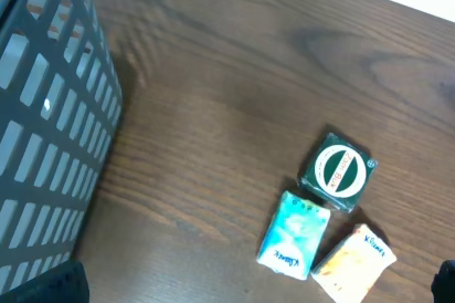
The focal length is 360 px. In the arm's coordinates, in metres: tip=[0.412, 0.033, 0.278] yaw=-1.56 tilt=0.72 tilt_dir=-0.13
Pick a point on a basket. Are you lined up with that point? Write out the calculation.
Basket: pixel (13, 92)
Going straight down, the gripper lands at: (221, 258)
Offset right in the image ~ -0.105 m
Offset up in the image ~ 0.077 m
Image right, in the arm's axes = (cos(yaw), sin(yaw)) = (cos(-1.56), sin(-1.56)) = (0.011, -1.000)
Image up, in the arm's axes = (-sin(yaw), cos(yaw)) = (1.000, 0.011)
Move = offset right * image right + offset up * image up = -0.105 * (0.011, -1.000) + 0.077 * (1.000, 0.011) = (0.076, 0.106) m
New position = tip + move = (0.412, 0.033) + (0.076, 0.106) = (0.488, 0.139) m
Distance to move = sqrt(0.076**2 + 0.106**2) = 0.130 m
Lined up (within 0.02 m)? 0.130 >= 0.02, so no
